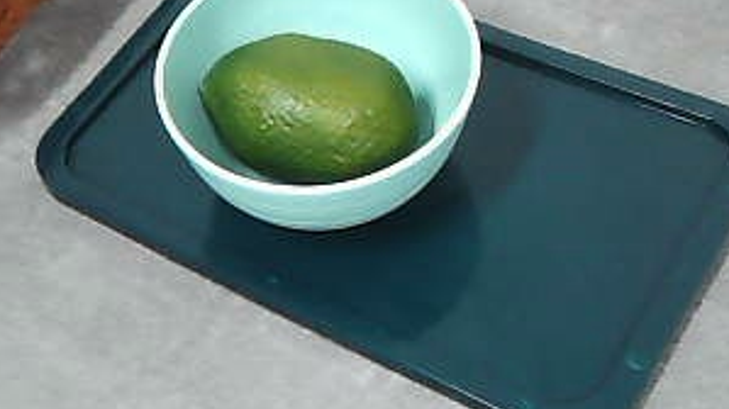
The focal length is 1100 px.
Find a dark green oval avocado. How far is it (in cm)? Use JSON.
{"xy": [308, 105], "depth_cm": 40.4}
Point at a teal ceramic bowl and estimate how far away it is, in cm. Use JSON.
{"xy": [432, 13], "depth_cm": 41.9}
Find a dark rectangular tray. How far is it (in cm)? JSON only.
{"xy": [605, 254], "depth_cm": 41.4}
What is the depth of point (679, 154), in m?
0.433
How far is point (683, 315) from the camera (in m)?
0.395
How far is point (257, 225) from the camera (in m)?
0.441
